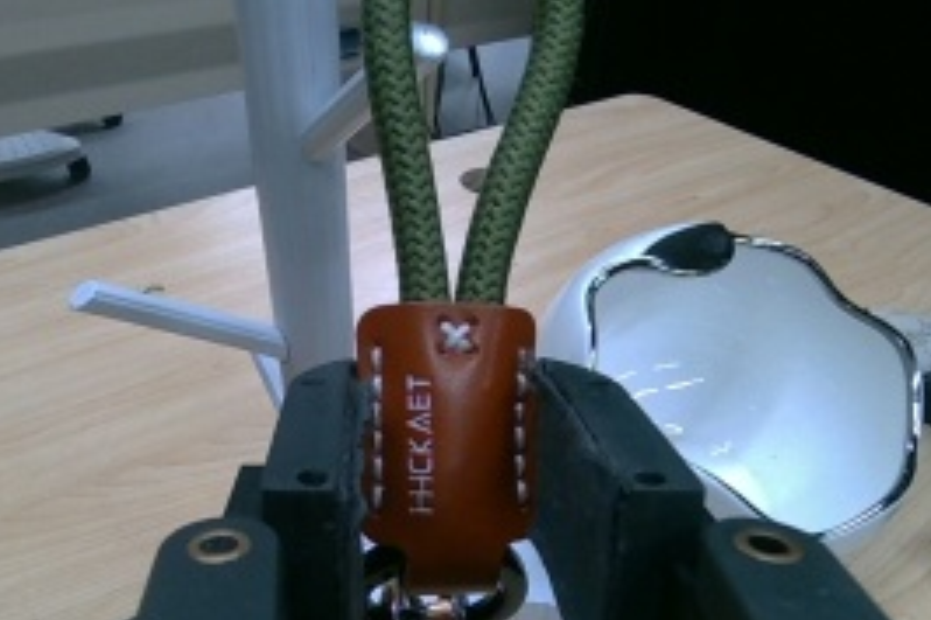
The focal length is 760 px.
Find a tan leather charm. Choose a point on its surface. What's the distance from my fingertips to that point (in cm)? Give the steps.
Where the fingertips would meet: pixel (436, 432), depth ≈ 11.4 cm
Tan leather charm: pixel (446, 355), depth ≈ 9.4 cm
Forward = object depth - fingertip depth = 9.4 - 11.4 = -2.0 cm
Right of the fingertips ≈ 0.0 cm
Down from the fingertips ≈ -1.1 cm
Straight-line distance = sqrt(forward^2 + right^2 + down^2) = sqrt((-2.0)^2 + 0.0^2 + (-1.1)^2) = 2.3 cm
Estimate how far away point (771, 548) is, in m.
0.072
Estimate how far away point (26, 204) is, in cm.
187.3
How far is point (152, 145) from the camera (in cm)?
215.7
